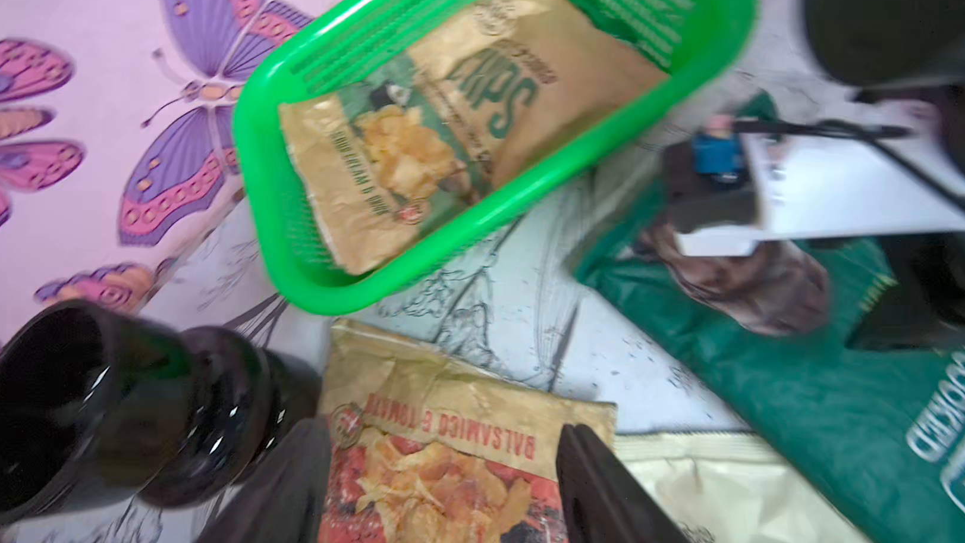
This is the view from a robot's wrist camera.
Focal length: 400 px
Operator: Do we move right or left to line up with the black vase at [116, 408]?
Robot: Left.
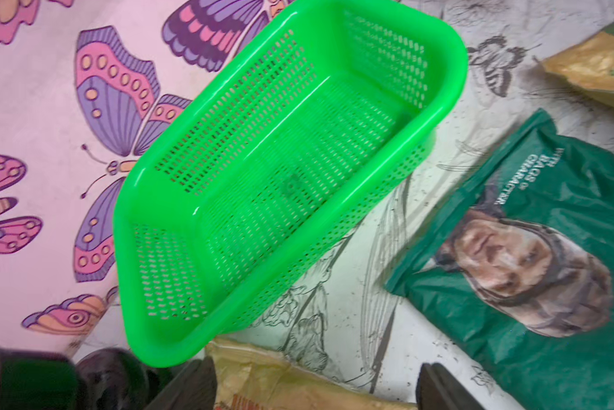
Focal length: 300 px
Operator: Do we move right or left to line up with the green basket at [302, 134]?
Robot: Left.
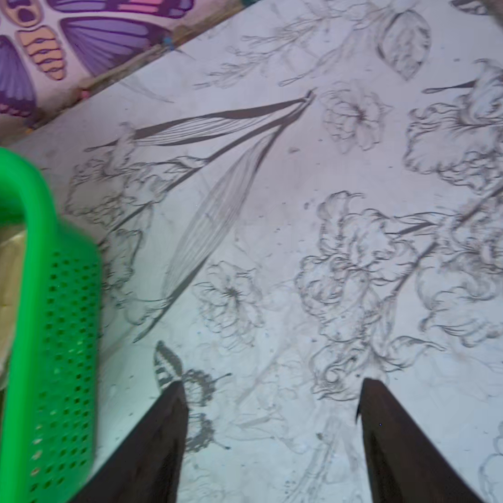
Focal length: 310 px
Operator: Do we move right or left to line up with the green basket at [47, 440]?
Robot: Left.
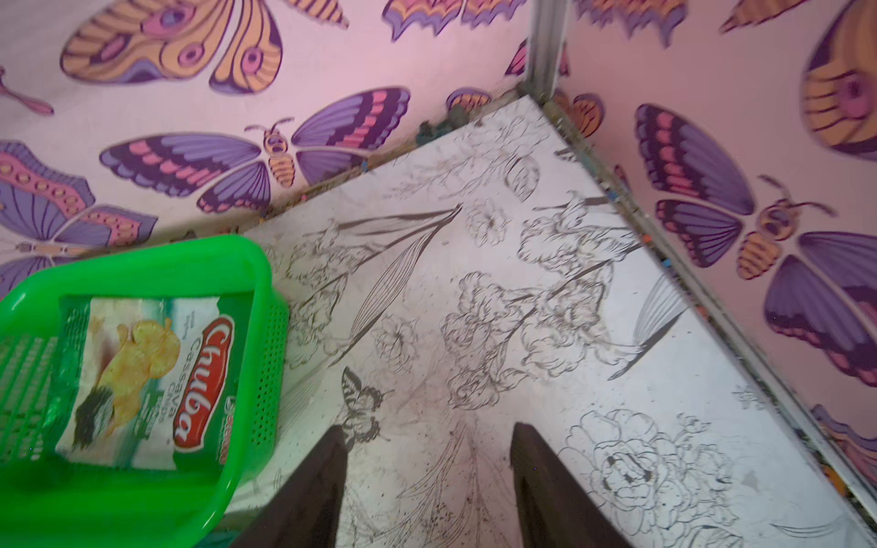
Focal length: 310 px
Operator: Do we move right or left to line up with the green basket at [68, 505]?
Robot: Left.
